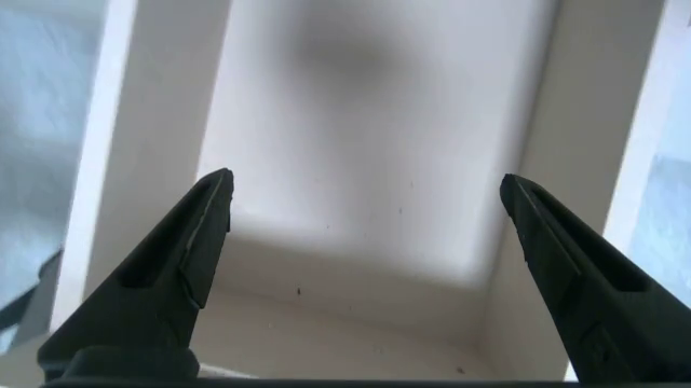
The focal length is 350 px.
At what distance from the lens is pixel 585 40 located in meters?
0.27

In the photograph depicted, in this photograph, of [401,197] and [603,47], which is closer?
[603,47]

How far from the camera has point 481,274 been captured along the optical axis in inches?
13.72

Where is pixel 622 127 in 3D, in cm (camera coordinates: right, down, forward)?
(17.2, -4.0, 21.4)

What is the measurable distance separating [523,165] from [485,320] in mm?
153

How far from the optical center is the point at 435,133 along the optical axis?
1.128 ft

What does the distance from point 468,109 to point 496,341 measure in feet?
0.71

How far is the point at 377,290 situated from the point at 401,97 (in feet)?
0.64

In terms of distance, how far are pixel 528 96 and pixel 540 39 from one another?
0.178 ft

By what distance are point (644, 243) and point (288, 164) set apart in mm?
729

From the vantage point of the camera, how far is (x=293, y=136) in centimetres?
34.2

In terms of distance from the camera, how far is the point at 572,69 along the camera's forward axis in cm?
27.5

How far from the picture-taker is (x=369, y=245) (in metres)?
0.36

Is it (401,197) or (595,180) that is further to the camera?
(401,197)

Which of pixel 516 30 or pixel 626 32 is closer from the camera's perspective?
pixel 626 32

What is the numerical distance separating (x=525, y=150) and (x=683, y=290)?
636 millimetres

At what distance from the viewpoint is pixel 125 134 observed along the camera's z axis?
23.1 cm

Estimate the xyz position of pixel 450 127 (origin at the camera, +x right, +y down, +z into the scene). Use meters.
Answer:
(0.105, -0.064, 0.342)

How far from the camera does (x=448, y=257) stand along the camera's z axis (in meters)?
0.35

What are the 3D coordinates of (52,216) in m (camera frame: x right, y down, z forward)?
(-0.619, 0.050, 0.740)

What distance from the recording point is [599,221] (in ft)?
0.70
